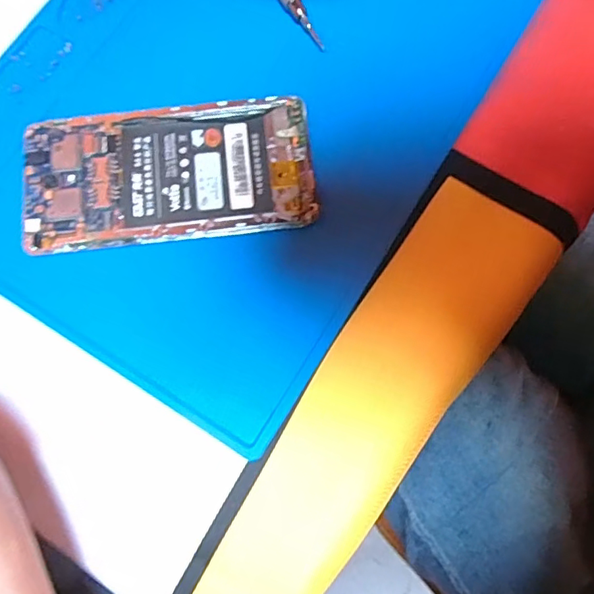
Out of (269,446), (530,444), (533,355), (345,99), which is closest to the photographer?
(269,446)

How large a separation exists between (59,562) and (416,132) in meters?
0.262

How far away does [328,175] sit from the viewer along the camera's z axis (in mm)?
256

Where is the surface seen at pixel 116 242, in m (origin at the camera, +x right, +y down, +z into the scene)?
(-0.086, -0.026, 0.244)

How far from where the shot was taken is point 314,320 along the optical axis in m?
0.246

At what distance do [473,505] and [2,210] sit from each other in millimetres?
359

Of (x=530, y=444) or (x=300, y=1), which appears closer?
(x=300, y=1)

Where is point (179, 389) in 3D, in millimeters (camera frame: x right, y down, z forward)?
(-54, 42, 234)

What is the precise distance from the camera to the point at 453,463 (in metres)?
0.376

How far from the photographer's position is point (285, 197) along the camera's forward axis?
24.9 centimetres

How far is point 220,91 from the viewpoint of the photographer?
0.269 metres

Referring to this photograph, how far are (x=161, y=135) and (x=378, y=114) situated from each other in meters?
0.113

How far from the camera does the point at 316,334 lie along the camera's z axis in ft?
0.802

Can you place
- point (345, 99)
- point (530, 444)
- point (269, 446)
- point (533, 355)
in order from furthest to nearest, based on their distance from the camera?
point (533, 355) > point (530, 444) > point (345, 99) > point (269, 446)

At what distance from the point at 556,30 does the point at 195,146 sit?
0.208 metres

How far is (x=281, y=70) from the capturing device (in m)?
0.269

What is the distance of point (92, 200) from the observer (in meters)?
0.246

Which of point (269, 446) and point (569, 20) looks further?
point (569, 20)

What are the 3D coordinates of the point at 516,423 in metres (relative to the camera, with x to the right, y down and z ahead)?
(0.162, 0.094, 0.376)

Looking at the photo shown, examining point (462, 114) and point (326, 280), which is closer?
point (326, 280)

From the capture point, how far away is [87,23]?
28.0 centimetres

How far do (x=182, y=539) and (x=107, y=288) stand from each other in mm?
121

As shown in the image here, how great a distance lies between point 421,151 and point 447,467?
237 mm
